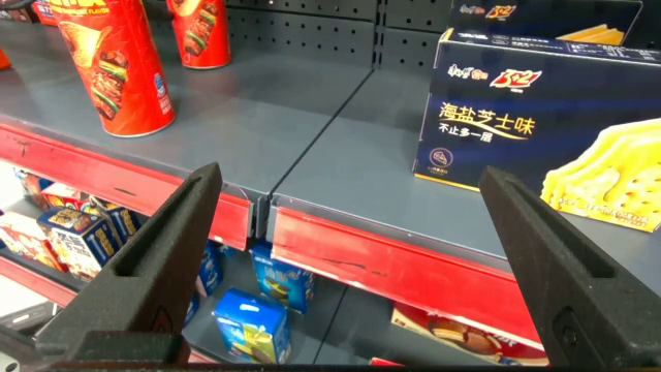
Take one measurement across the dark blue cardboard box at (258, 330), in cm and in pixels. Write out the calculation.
True size ~ 13.1 cm
Endpoints: (214, 315), (289, 341)
Size in the image = sqrt((289 - 214)**2 + (341 - 315)**2) = 79 px
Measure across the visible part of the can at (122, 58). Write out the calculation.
True size ~ 6.7 cm
Endpoints: (80, 73), (155, 48)
Size in the image = sqrt((155 - 80)**2 + (73 - 48)**2) = 79 px
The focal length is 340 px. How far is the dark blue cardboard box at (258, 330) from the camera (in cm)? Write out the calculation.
Distance from the camera = focal length * true size / size in the image = 340 * 13.1 / 79 = 56.4 cm
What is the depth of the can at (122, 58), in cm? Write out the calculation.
Distance from the camera = focal length * true size / size in the image = 340 * 6.7 / 79 = 28.8 cm
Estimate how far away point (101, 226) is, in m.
0.600
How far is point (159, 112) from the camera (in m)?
0.330
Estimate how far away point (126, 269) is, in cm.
7.7
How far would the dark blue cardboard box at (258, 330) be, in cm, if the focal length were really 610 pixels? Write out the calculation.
Distance from the camera = focal length * true size / size in the image = 610 * 13.1 / 79 = 101.2 cm
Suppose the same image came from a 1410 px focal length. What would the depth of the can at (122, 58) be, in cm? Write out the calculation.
Distance from the camera = focal length * true size / size in the image = 1410 * 6.7 / 79 = 119.6 cm
